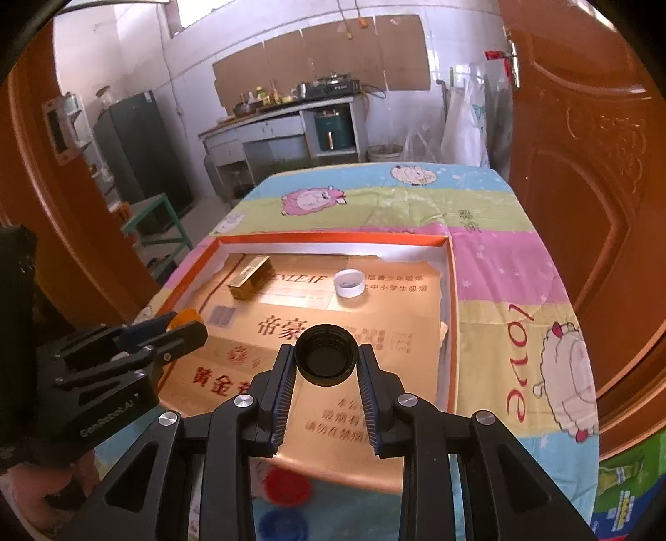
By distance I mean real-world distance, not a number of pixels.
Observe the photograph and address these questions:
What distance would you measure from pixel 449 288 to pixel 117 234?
0.412 meters

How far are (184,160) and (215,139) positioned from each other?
1073mm

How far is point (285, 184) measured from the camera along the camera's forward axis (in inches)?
20.60

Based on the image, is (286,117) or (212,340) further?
(286,117)

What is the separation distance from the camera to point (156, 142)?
1881 mm

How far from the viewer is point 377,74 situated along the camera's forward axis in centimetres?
139.9

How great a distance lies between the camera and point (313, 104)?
1.274 m

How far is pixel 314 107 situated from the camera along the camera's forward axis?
4.475 feet

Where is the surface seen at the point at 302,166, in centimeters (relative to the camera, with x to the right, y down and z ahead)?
(-19.5, -89.7, 180.1)

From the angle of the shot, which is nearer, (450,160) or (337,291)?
(337,291)

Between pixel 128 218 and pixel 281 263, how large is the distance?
4.742 ft

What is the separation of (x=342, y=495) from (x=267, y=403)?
4.60 inches

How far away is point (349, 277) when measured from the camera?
25.1cm

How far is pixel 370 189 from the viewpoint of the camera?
1.376 feet

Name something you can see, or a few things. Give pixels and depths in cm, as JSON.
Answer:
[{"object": "black cap", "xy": [327, 359], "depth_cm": 12.0}]

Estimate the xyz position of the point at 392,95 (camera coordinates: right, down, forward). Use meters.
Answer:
(0.471, -1.394, 1.467)

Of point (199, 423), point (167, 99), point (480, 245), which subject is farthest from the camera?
point (167, 99)

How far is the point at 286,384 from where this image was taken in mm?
91
